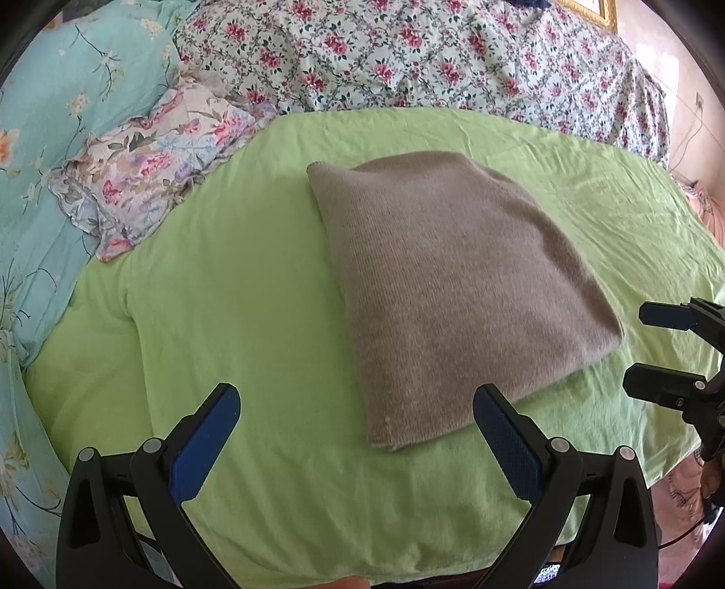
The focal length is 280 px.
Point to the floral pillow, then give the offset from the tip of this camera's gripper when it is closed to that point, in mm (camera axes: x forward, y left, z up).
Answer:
(154,168), offset (192, 324, 252)

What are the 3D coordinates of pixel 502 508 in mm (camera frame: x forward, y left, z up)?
(129, -97, -136)

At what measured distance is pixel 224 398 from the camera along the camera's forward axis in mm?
95

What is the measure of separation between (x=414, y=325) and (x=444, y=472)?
0.100m

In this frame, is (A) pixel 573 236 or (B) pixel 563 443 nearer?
(B) pixel 563 443

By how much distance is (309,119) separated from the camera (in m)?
0.464

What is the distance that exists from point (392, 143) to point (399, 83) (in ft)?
0.689

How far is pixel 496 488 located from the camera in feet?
0.454

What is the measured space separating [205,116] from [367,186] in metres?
0.402

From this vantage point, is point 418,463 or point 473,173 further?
point 473,173

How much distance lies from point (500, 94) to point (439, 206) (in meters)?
0.502

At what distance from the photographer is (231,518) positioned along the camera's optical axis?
136 mm

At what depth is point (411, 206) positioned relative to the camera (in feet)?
0.740

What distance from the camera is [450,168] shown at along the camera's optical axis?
0.270 metres

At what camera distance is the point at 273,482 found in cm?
15.4

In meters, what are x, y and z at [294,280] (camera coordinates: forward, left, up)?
(0.255, 0.058, 0.021)

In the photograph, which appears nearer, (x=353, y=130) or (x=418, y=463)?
(x=418, y=463)

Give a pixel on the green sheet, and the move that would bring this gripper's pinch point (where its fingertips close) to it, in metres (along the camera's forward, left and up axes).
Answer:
[254, 317], offset (0.104, 0.090, 0.022)

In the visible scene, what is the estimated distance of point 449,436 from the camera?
6.38 inches
